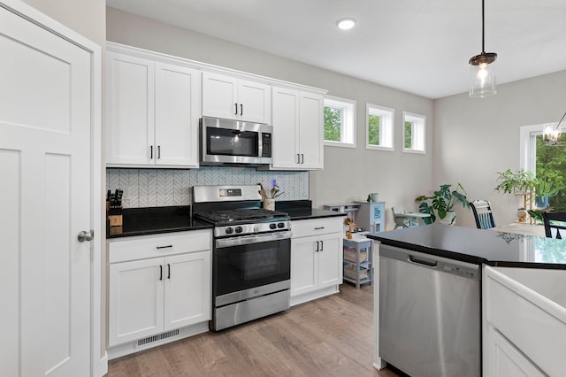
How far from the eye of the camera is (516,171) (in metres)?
4.77

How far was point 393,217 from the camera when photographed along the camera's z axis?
494 cm

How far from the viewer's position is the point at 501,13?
2.76m

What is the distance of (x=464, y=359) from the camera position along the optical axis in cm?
157

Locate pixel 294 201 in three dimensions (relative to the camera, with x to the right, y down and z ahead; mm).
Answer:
(139, 162, 3816)

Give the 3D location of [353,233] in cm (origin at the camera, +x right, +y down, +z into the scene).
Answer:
(98, 62, 420)

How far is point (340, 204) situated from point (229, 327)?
2.33 m

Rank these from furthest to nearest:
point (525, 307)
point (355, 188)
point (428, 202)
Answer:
point (428, 202), point (355, 188), point (525, 307)

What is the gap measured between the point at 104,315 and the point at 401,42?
12.4 ft

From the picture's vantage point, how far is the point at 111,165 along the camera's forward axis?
241 centimetres

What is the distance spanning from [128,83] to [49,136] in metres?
0.97

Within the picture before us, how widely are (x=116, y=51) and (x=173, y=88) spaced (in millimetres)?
486

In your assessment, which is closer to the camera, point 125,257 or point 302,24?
point 125,257

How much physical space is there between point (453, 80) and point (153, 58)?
4.34 meters

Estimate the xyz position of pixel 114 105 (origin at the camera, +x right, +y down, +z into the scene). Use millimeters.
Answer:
(-1326, -651, 2385)

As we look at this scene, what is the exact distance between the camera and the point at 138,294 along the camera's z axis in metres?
2.21

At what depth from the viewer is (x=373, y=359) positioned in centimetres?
214

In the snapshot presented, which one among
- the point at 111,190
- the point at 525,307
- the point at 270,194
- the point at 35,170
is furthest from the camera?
the point at 270,194

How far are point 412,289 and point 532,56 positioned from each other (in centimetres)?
378

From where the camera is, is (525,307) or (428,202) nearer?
(525,307)

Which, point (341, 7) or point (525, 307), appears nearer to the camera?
point (525, 307)

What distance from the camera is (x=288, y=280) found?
295cm

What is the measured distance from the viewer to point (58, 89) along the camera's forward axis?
170 centimetres
